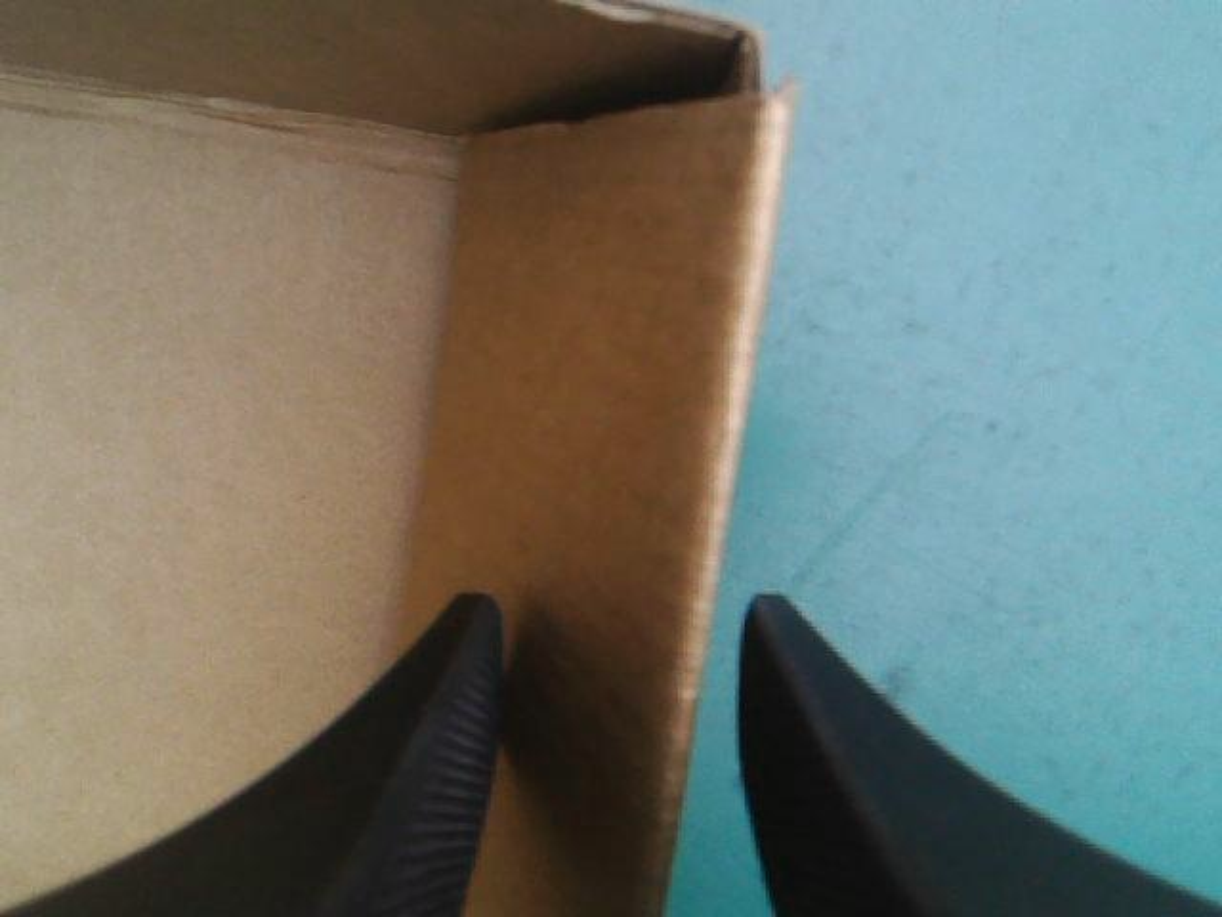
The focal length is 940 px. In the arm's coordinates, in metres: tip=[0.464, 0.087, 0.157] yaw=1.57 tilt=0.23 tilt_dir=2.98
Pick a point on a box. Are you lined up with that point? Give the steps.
Box: at (384, 287)
Going straight down, the gripper lands at: (619, 662)
Offset right in the picture ≈ -0.044 m
Offset up in the picture ≈ 0.047 m
Picture right, in the arm's axes = (cos(yaw), sin(yaw)) = (cos(1.57), sin(1.57)) = (0.001, 1.000)
Picture up, in the arm's axes = (-sin(yaw), cos(yaw)) = (-1.000, 0.001)
Move = offset right × picture right + offset up × picture up = -0.044 × (0.001, 1.000) + 0.047 × (-1.000, 0.001) = (-0.047, -0.044) m
Target = tip + move = (0.464, 0.087) + (-0.047, -0.044) = (0.417, 0.043) m
Length of the move = √((-0.047)² + (-0.044)²) = 0.064 m
Lined up (within 0.02 m)? 0.064 ≥ 0.02, so no
